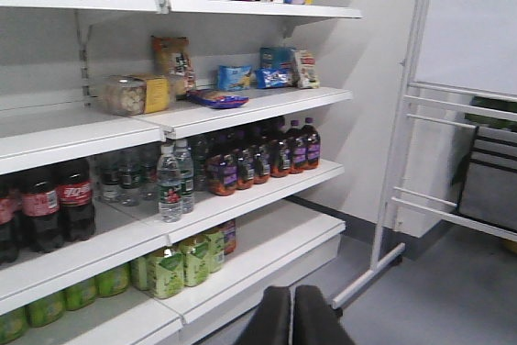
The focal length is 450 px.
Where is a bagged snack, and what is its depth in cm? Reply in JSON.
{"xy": [171, 57], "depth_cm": 144.5}
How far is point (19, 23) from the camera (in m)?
1.12
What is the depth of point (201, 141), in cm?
149.4
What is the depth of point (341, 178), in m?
2.14
